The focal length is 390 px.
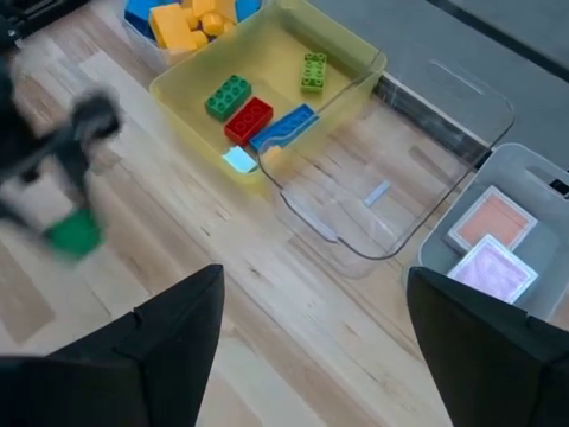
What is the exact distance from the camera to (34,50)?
584 millimetres

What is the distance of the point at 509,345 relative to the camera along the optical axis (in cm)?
6.5

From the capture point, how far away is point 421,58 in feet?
1.51

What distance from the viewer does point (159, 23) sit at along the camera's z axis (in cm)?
48.1

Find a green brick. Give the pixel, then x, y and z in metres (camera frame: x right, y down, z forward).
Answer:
(75, 233), at (-0.168, 0.016, 0.306)

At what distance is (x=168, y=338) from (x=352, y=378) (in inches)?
14.68

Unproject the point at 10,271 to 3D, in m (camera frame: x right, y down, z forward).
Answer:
(-0.317, 0.067, 0.438)

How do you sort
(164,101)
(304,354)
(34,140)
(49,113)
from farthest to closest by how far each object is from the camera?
(49,113), (164,101), (304,354), (34,140)

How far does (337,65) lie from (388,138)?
5.36 inches

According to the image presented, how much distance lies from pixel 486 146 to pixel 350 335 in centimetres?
28.7

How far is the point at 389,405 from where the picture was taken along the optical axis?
1.268ft

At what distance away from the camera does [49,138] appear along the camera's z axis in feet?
0.99

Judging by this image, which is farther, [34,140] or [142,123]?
[142,123]

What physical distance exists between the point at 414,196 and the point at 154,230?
324 mm

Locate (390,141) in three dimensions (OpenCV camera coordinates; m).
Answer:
(0.143, -0.096, 0.520)

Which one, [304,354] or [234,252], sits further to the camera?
[234,252]

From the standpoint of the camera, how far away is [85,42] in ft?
1.94

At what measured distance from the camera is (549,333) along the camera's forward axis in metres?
0.07
